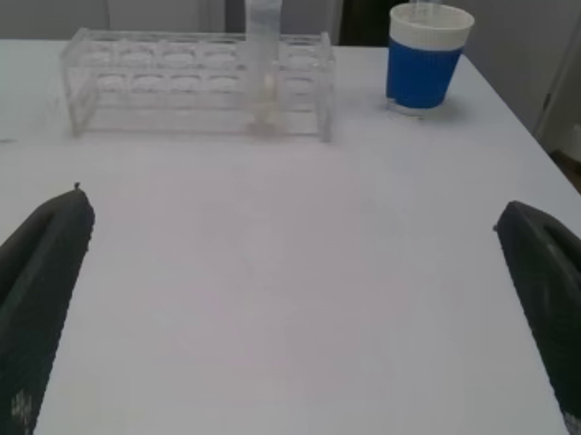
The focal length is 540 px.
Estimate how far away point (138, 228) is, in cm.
38.9
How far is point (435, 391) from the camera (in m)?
0.29
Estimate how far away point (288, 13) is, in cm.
125.2
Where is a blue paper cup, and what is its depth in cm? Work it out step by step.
Position in the image: (427, 41)
Endpoints: (426, 110), (432, 11)
Size in pixels = sqrt((432 - 426)**2 + (110 - 11)**2) = 99 px
Physical size ~ 9.4 cm
Distance from the camera = focal length * physical size / size in pixels = 540 * 9.4 / 99 = 51.3 cm
